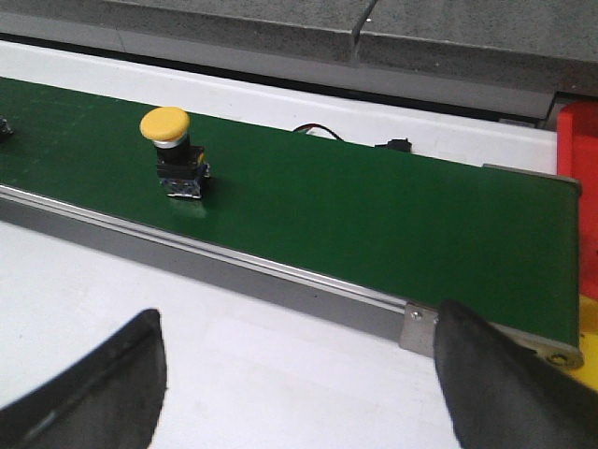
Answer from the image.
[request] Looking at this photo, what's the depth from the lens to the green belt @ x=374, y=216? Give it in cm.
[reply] About 37.3 cm.
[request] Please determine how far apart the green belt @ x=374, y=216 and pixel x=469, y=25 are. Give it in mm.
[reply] About 272 mm.
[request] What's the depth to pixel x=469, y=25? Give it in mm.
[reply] About 502 mm.
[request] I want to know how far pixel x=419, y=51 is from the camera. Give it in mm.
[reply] About 503 mm.
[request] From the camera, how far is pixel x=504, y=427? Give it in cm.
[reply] About 8.1 cm.
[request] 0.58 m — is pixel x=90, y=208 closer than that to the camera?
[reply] Yep.
